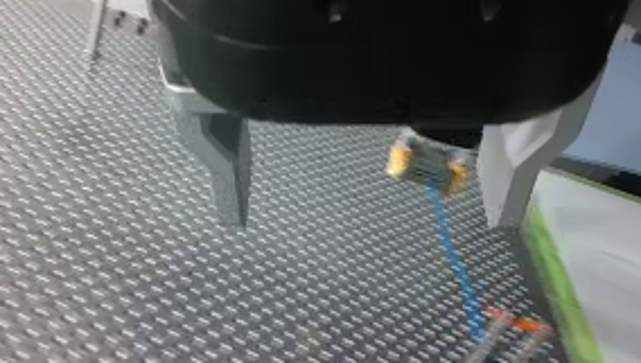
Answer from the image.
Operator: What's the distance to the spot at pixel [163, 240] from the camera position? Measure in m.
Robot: 0.584 m
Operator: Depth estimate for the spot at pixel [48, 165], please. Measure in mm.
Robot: 609 mm
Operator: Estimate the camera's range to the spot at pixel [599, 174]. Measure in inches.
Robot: 43.6 in
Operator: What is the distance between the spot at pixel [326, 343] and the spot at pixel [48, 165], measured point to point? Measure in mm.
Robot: 291 mm
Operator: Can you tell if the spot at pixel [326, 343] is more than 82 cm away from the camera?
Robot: no
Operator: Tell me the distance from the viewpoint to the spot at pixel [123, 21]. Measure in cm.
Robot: 91.5 cm
